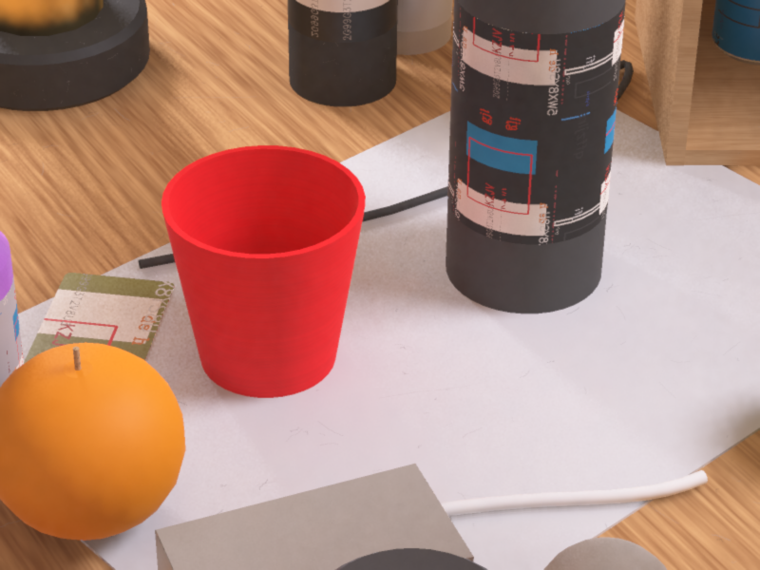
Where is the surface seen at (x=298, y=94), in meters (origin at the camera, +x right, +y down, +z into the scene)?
(-0.045, -0.105, 1.138)

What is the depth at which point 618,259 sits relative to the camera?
101.1 centimetres

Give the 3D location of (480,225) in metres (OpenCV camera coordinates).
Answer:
(0.046, -0.027, 0.955)

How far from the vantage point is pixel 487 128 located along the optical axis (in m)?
0.923

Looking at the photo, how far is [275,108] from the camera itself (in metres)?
1.127

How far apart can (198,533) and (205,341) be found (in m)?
0.145

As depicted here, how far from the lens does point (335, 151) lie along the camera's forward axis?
3.583 ft

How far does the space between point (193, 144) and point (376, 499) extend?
1.137 feet

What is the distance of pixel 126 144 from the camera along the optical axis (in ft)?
3.594

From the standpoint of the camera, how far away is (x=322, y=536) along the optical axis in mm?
786

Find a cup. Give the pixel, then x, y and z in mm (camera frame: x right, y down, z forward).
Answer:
(269,297), at (-47, 5, 878)

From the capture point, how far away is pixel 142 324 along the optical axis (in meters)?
0.964

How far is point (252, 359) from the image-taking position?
2.969 ft

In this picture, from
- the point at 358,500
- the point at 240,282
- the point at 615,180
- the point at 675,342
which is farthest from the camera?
the point at 615,180

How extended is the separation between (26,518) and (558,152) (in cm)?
28.6

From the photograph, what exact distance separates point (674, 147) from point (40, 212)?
0.328 metres

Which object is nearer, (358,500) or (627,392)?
(358,500)

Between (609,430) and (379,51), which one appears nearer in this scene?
(609,430)
